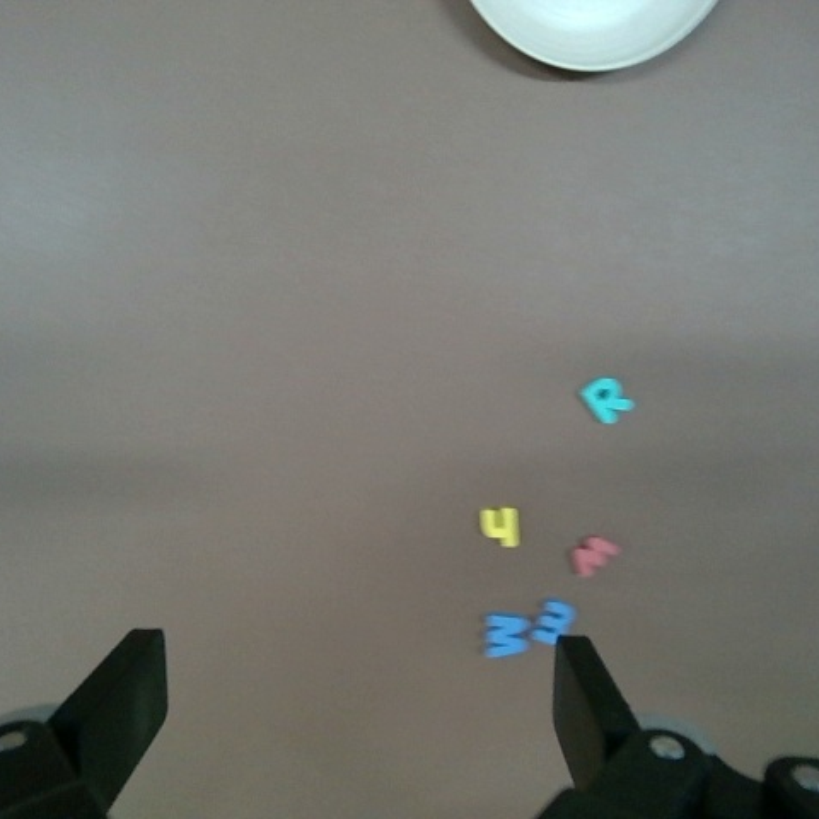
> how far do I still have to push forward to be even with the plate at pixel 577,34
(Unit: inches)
12.2in
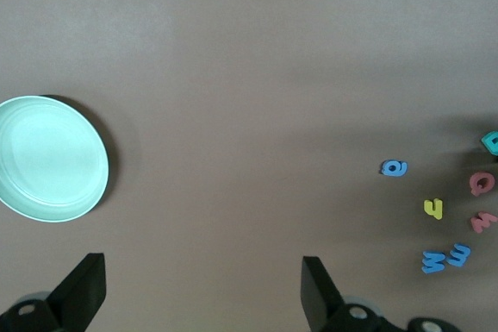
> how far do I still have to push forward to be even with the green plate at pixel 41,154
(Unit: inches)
13.9in
